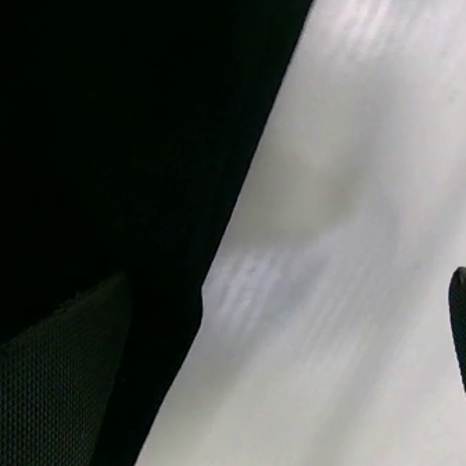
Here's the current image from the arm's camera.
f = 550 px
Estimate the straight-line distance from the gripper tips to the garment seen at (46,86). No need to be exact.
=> 3 inches in a straight line.
